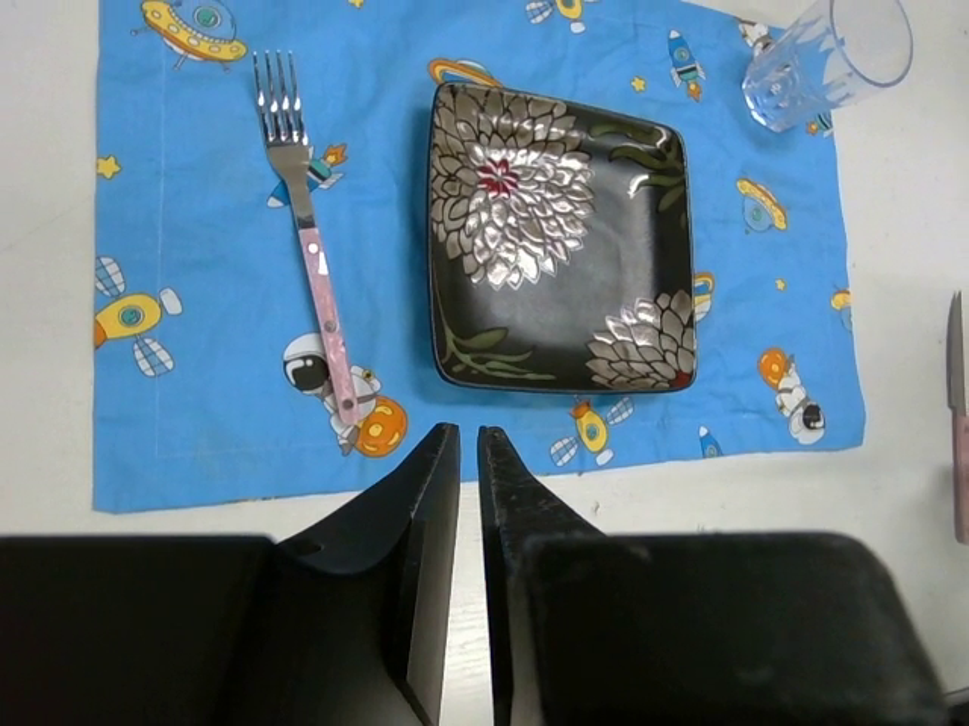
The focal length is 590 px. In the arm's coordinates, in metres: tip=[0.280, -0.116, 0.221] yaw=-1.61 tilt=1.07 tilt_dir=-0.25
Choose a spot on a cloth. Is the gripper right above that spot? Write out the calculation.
Cloth: pixel (209, 416)
Where the gripper would land: (351, 448)
Error right in the image ≈ -0.076 m
Error up in the image ≈ 0.017 m
Image right, in the arm's axes = (cos(yaw), sin(yaw)) = (cos(-1.61), sin(-1.61)) = (-0.039, -0.999)
Image up, in the arm's axes = (-sin(yaw), cos(yaw)) = (0.999, -0.039)
Move = error right × image right + error up × image up = -0.076 × (-0.039, -0.999) + 0.017 × (0.999, -0.039) = (0.020, 0.075) m
Goal = tip + move = (0.280, -0.116) + (0.020, 0.075) = (0.300, -0.041) m
Length of the move = √(0.020² + 0.075²) = 0.078 m
Lined up (within 0.02 m)? 0.078 ≥ 0.02, so no
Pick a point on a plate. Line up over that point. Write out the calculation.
Plate: pixel (560, 200)
Where the gripper would land: (351, 448)
Error right in the image ≈ 0.134 m
Error up in the image ≈ 0.167 m
Image right, in the arm's axes = (cos(yaw), sin(yaw)) = (cos(-1.61), sin(-1.61)) = (-0.039, -0.999)
Image up, in the arm's axes = (-sin(yaw), cos(yaw)) = (0.999, -0.039)
Move = error right × image right + error up × image up = 0.134 × (-0.039, -0.999) + 0.167 × (0.999, -0.039) = (0.162, -0.140) m
Goal = tip + move = (0.280, -0.116) + (0.162, -0.140) = (0.442, -0.256) m
Length of the move = √(0.162² + (-0.140)²) = 0.214 m
Lined up already (within 0.02 m)? 0.214 ≥ 0.02, so no
